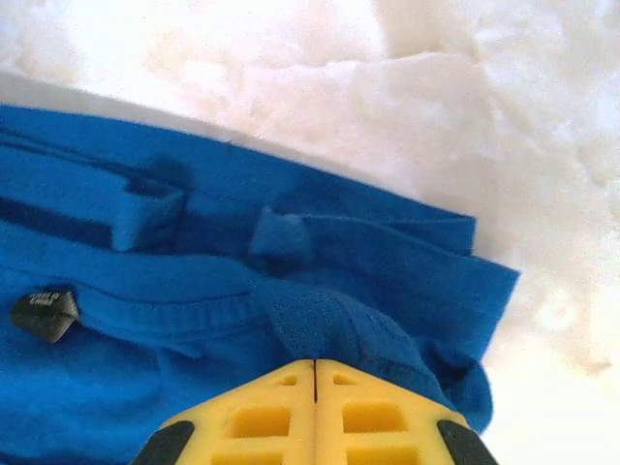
depth at the t-shirt at pixel (195, 194): 12.6 centimetres
point (282, 76) depth: 12.9 centimetres
nearer to lens (point (137, 336) / point (497, 80)): point (137, 336)
greater camera distance (point (551, 388), point (77, 328)): point (551, 388)
estimated 3D distance, the t-shirt at pixel (195, 194) to point (77, 328): 5.6 centimetres
